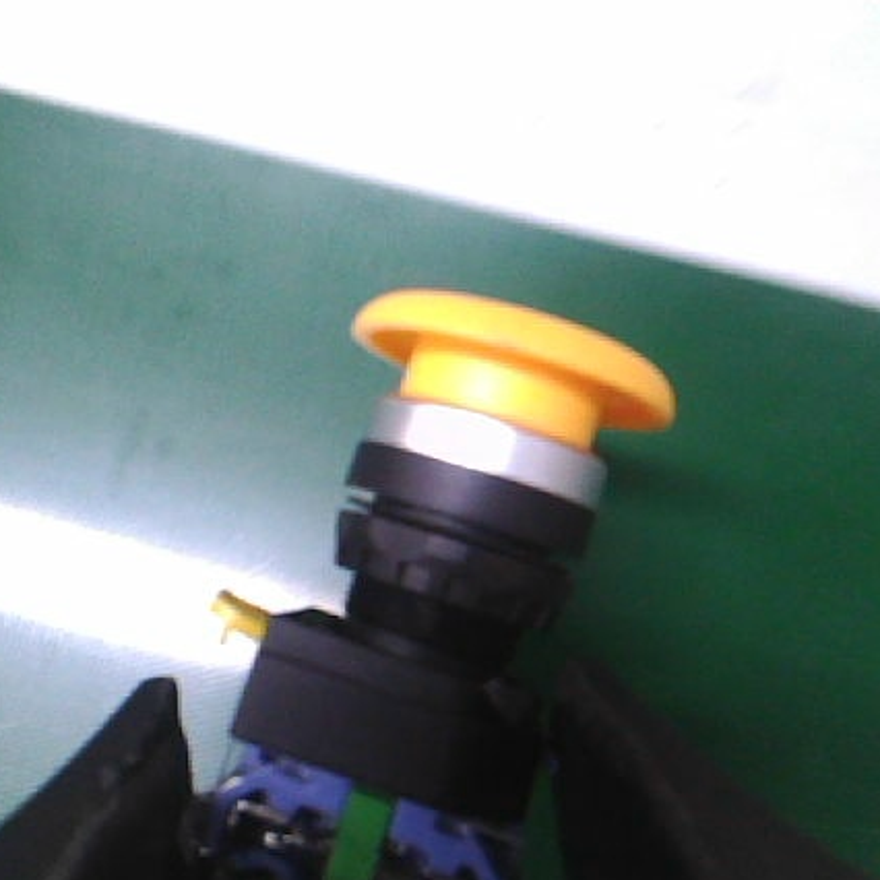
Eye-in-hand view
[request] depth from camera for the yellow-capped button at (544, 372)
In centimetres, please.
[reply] 11.3 centimetres
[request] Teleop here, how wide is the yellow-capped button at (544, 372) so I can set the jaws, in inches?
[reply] 0.5 inches
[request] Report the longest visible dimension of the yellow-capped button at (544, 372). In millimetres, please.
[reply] 39 millimetres
